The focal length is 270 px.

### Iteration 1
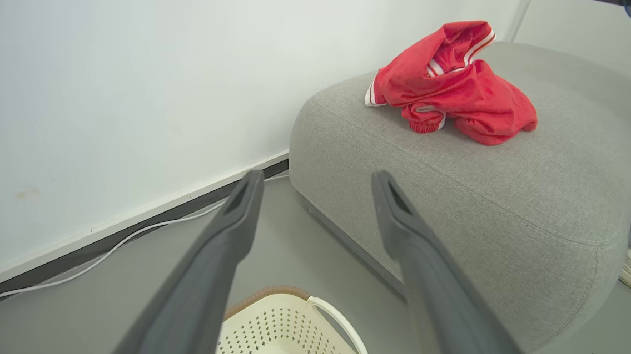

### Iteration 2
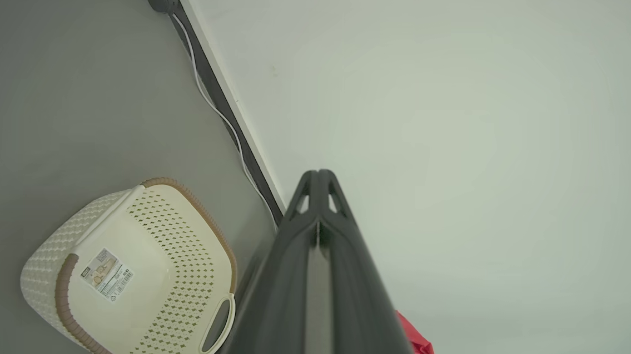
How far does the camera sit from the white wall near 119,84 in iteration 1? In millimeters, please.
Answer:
403 millimeters
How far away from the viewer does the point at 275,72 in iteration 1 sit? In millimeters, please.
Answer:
597 millimeters
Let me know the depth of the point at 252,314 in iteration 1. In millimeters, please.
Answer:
375 millimeters
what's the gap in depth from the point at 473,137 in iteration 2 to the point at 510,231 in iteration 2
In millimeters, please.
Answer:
89 millimeters
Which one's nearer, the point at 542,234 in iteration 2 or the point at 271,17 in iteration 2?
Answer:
The point at 271,17 in iteration 2
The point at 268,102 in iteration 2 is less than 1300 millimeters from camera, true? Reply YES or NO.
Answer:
YES
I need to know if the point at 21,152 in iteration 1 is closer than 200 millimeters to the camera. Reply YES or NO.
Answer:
NO
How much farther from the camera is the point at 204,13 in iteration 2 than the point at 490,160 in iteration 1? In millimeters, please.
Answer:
128 millimeters
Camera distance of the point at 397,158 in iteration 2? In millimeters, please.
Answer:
540 millimeters
